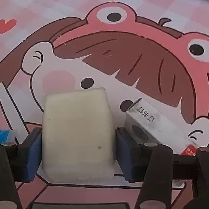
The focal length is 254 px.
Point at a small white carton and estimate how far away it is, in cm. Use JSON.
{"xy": [157, 128], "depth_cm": 13.9}
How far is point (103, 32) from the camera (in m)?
0.236
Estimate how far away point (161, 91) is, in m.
0.189
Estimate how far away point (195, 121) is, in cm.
17.0
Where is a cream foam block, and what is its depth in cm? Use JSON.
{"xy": [76, 119], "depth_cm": 13.8}
